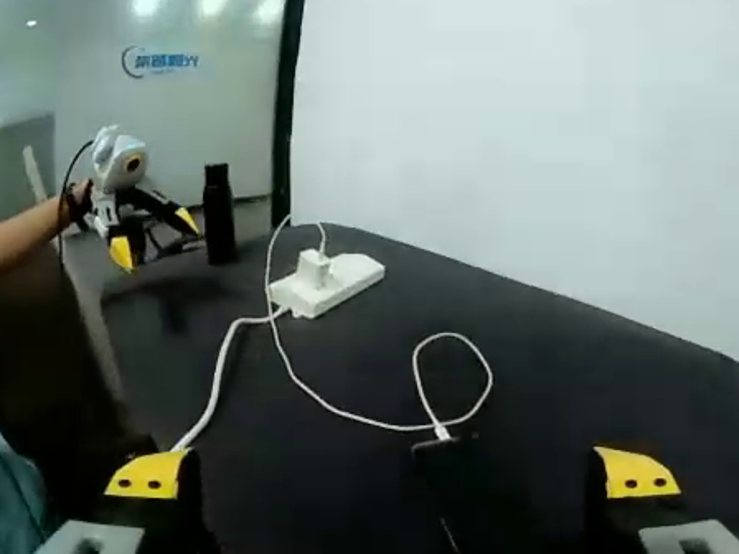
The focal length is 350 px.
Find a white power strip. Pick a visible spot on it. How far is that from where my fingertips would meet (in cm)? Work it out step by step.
Where the fingertips would meet: at (425, 434), depth: about 12.8 cm
White power strip: at (324, 284), depth: about 53.5 cm
Ahead = object depth - fingertip depth = 53.5 - 12.8 = 40.7 cm
Right of the fingertips: about -12.4 cm
Down from the fingertips: about -6.7 cm
Straight-line distance = sqrt(ahead^2 + right^2 + down^2) = sqrt(40.7^2 + (-12.4)^2 + (-6.7)^2) = 43.1 cm
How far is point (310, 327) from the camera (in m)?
0.483
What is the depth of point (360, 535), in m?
0.210
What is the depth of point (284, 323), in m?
0.484
